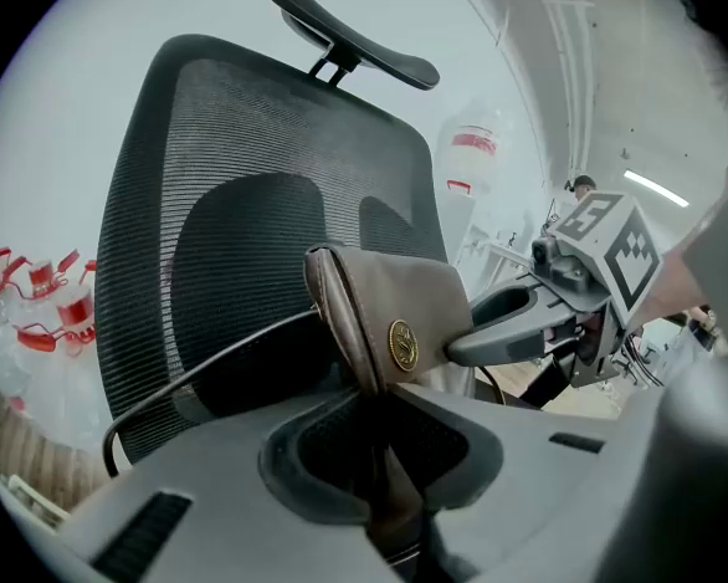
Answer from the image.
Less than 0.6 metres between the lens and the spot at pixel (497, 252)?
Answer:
no
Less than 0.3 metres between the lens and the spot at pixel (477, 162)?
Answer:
no
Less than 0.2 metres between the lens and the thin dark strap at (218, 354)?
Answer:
yes
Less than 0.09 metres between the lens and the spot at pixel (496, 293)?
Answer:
no
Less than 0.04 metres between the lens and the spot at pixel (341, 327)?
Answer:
no
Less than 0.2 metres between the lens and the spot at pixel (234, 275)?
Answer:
yes
